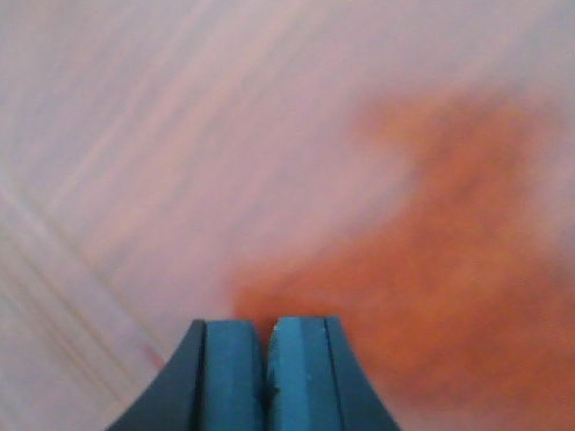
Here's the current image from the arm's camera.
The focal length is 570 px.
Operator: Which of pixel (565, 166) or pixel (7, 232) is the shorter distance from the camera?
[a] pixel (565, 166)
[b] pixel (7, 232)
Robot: [a]
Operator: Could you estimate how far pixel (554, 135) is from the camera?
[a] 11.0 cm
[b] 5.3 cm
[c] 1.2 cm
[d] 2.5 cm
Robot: [a]
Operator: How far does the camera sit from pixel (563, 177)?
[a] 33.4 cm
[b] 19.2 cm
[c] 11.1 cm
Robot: [c]
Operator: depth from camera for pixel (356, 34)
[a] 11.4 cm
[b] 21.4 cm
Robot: [a]
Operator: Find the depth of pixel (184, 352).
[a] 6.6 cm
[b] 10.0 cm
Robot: [b]
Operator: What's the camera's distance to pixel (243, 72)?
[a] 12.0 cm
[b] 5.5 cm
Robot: [a]
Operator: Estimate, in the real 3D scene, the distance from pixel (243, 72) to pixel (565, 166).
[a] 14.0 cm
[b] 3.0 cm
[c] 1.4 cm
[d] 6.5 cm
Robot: [d]
